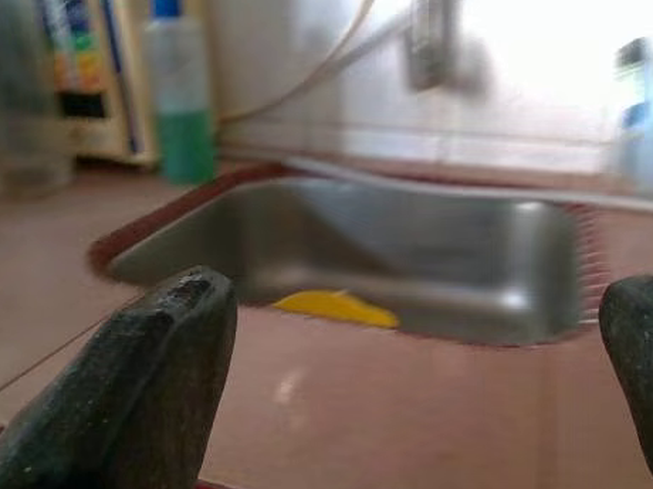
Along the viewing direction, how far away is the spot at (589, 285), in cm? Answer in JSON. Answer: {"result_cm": 41.4}
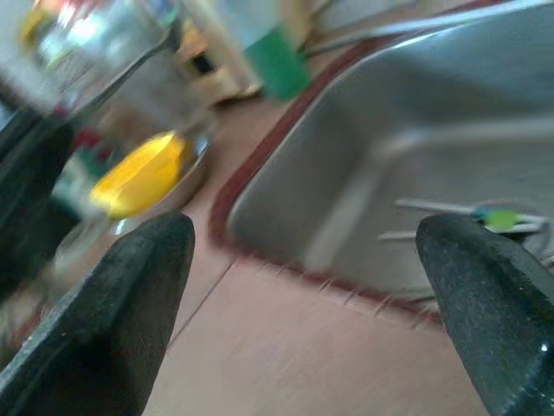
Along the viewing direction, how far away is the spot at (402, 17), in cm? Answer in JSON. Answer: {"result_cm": 41.3}
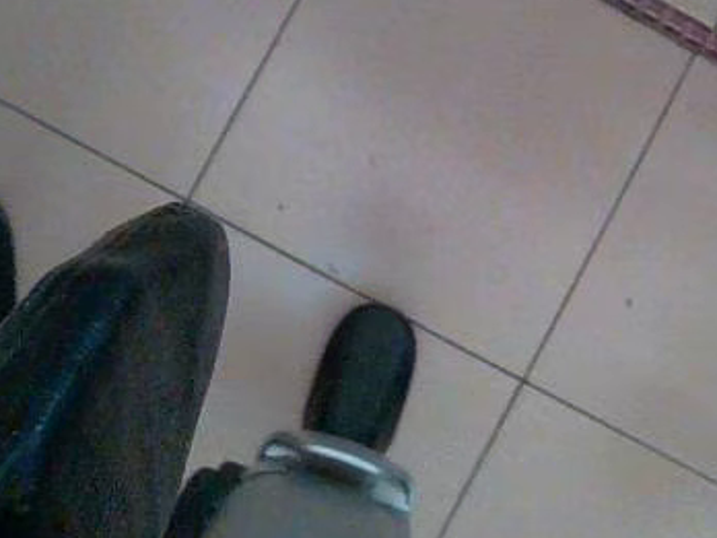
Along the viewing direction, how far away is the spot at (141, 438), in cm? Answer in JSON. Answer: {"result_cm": 7.9}
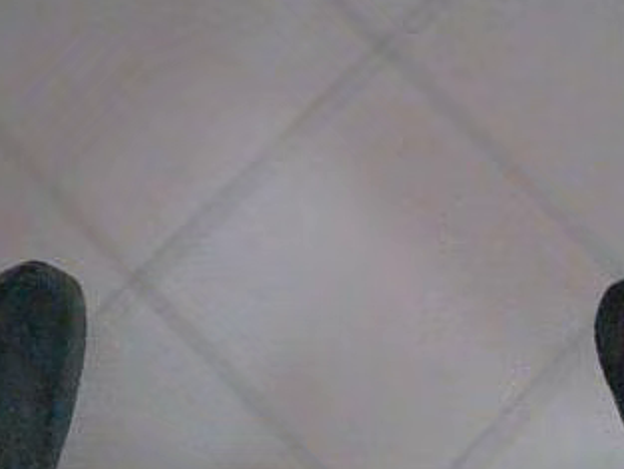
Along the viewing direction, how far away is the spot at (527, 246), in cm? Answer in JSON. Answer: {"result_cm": 71.2}
